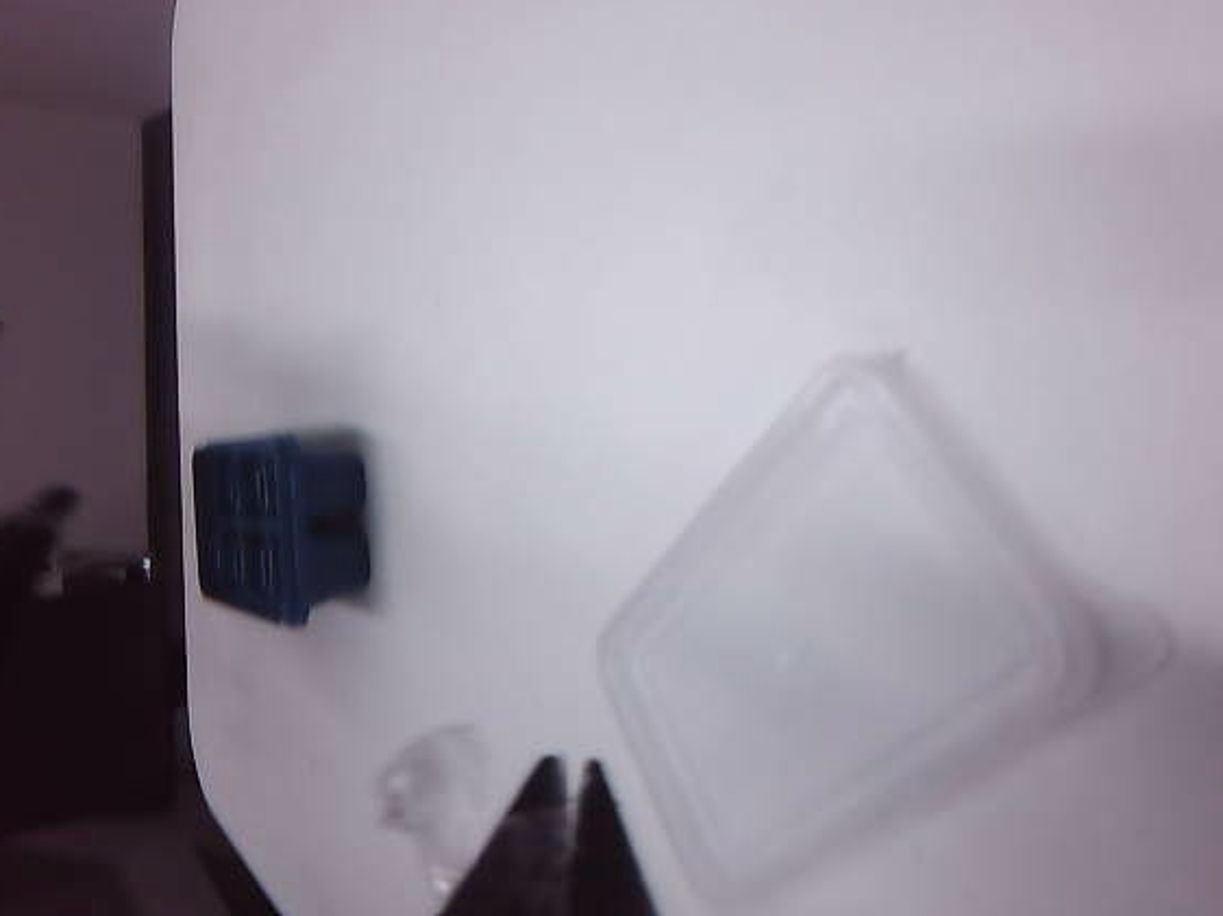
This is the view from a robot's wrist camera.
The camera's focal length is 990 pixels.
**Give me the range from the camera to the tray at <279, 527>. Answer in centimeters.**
34.9 cm.

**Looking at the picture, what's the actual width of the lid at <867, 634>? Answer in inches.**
2.9 in.

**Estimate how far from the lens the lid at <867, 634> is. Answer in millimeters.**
189 mm.

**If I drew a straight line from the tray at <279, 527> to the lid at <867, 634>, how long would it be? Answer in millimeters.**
237 mm.

